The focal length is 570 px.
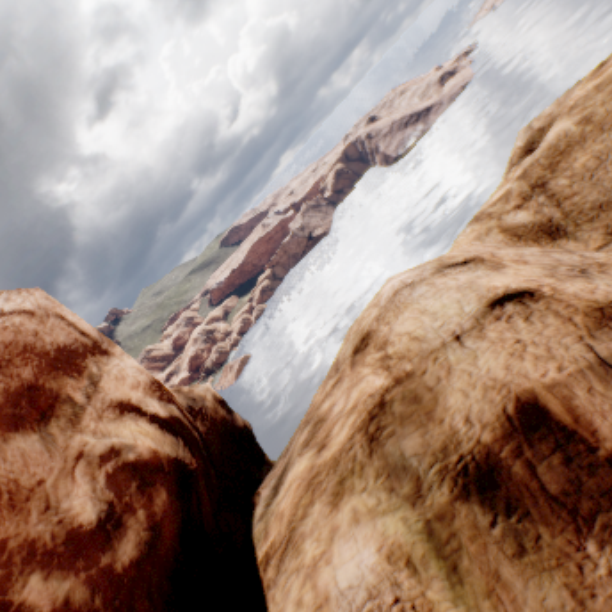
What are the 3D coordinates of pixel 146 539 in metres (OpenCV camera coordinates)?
(-0.95, 1.37, 3.27)

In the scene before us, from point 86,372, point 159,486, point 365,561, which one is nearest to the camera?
point 365,561

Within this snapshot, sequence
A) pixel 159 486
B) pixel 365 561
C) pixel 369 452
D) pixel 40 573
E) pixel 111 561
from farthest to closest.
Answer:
pixel 369 452 > pixel 159 486 > pixel 365 561 > pixel 111 561 > pixel 40 573

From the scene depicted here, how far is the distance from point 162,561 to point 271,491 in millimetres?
1603

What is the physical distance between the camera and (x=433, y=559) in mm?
3175

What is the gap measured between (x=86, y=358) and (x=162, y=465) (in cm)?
137

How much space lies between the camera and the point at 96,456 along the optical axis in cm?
361

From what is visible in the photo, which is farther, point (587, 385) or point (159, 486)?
point (159, 486)

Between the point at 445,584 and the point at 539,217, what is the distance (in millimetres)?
4333

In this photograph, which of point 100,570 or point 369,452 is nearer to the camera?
point 100,570

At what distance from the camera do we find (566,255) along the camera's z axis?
15.5 feet

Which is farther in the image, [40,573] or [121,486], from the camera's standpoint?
[121,486]

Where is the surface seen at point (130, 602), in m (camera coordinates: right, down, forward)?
(-0.94, 1.57, 2.95)

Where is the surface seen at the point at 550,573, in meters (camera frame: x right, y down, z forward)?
(1.09, 1.24, 2.95)

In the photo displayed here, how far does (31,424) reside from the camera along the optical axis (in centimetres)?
357

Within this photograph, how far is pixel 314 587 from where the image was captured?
3.41 meters

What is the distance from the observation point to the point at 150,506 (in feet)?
11.3

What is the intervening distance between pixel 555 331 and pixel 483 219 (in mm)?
3700

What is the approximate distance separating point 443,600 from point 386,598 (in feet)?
0.89

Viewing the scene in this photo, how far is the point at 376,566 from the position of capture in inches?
128

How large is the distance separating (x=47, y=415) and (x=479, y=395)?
9.09 ft

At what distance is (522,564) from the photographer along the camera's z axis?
9.90ft

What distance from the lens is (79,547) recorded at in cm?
305
